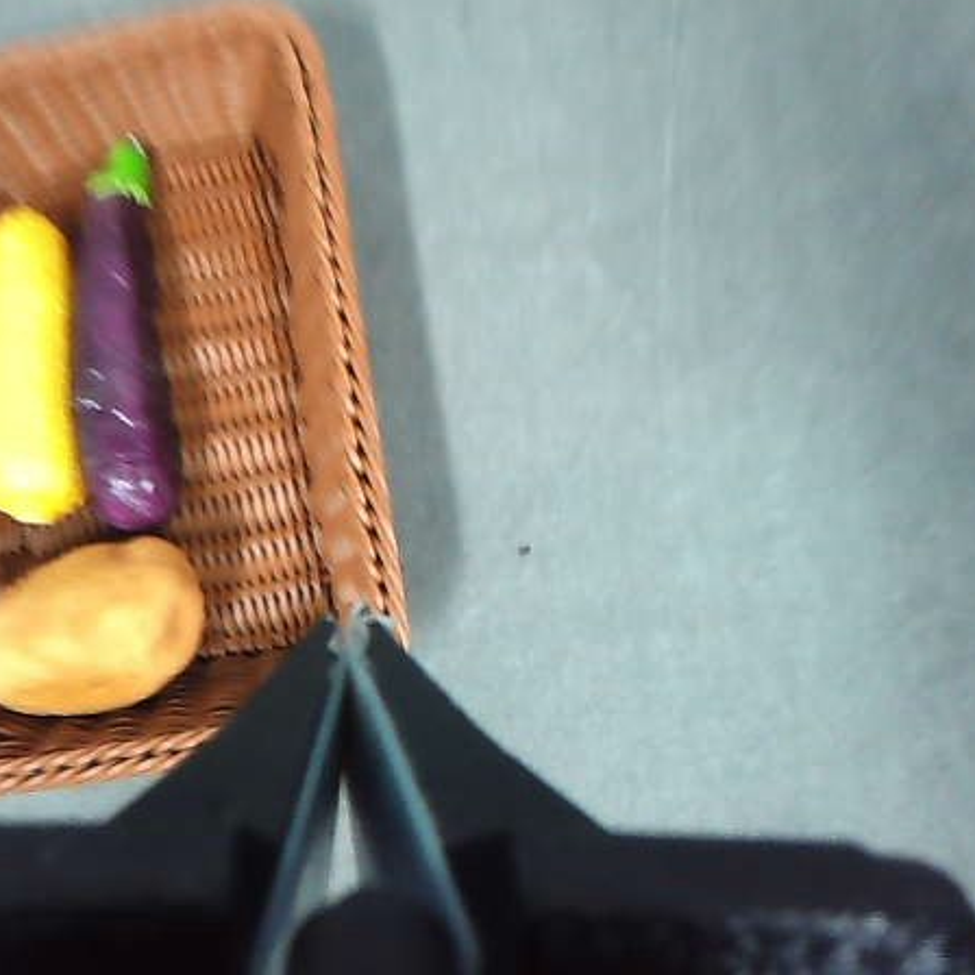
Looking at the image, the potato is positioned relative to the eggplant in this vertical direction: down.
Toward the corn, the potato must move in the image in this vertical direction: up.
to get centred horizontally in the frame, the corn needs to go right.
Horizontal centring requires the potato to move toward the right.
